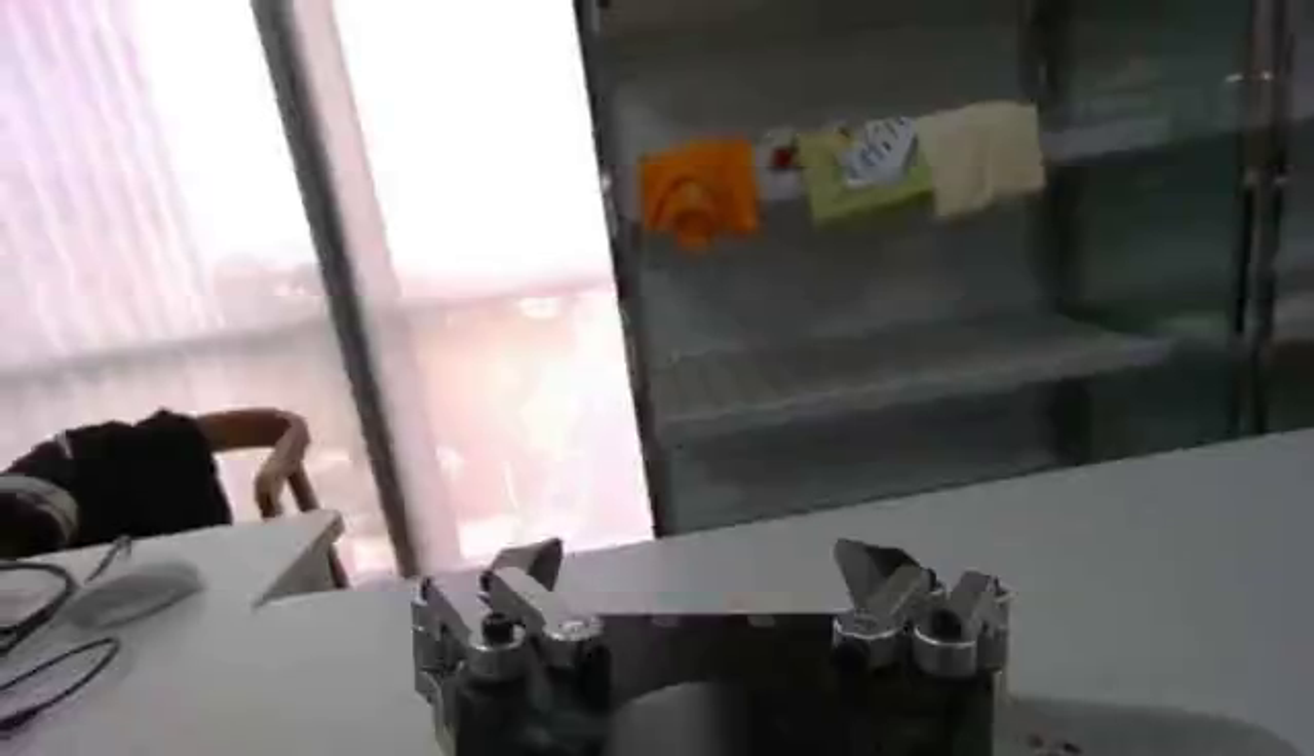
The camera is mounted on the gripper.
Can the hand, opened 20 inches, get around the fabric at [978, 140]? Yes.
